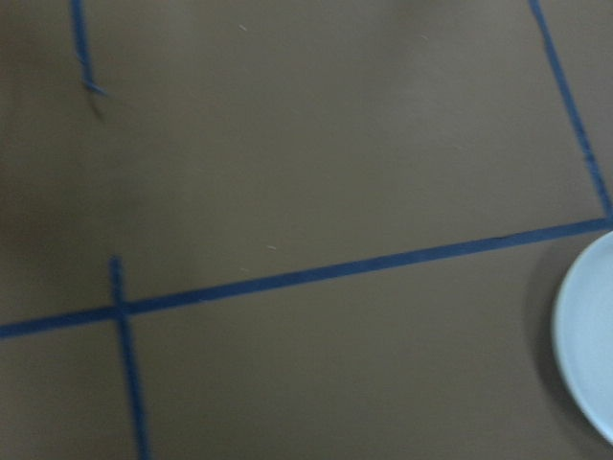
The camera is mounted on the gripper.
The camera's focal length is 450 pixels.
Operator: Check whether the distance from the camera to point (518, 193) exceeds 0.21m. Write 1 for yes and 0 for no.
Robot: 1
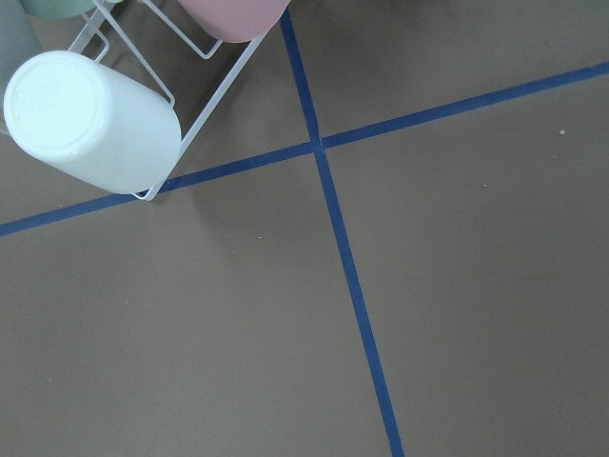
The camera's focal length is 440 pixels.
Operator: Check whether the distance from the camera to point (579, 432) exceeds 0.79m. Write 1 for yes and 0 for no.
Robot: 0
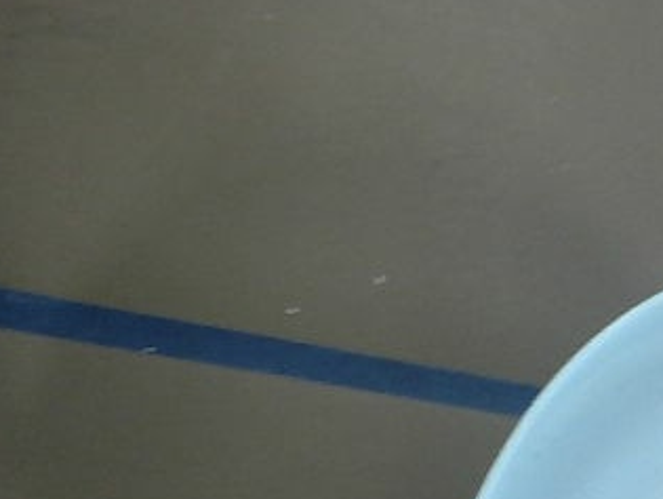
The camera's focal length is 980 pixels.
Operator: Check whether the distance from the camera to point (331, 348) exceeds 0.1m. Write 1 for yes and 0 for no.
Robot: 1
